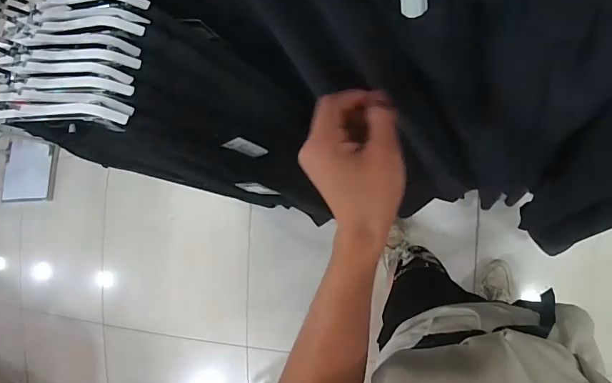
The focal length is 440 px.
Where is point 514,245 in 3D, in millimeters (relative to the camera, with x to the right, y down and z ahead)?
(677, 161, 1321)

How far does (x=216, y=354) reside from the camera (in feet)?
5.26

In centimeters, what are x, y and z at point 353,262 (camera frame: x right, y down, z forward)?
(3.8, 5.6, 34.6)

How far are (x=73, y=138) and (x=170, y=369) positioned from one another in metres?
1.32

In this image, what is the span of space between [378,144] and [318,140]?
4.4 cm

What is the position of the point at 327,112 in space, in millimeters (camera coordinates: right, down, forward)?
(14, -59, 330)

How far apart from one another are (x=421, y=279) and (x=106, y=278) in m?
1.56

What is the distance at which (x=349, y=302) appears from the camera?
13.74 inches

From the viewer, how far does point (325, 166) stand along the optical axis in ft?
1.09

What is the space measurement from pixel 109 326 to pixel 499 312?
181.5cm

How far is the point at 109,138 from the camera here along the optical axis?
58.7cm

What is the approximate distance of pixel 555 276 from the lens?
50.53 inches

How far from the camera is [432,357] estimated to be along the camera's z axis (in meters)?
0.38

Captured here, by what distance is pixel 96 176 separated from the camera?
1.94 m

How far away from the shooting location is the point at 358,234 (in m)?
0.34

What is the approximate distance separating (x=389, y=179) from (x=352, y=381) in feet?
0.61

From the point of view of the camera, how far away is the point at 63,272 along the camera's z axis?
2004 mm
